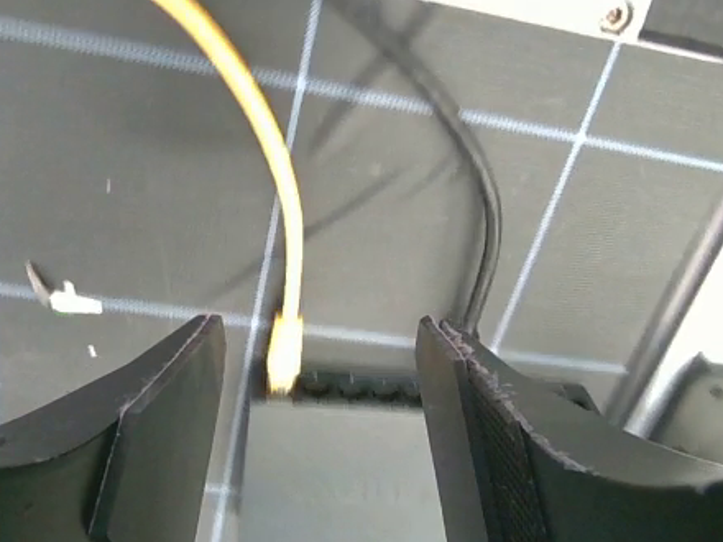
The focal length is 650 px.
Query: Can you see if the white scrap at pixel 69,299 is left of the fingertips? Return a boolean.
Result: True
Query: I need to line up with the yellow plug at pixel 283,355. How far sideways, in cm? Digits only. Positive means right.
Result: -1.8
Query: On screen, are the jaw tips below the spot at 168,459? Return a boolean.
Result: False
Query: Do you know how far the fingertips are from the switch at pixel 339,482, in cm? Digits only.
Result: 16.5
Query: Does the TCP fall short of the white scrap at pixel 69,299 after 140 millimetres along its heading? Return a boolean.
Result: False
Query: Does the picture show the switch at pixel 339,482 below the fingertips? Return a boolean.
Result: True
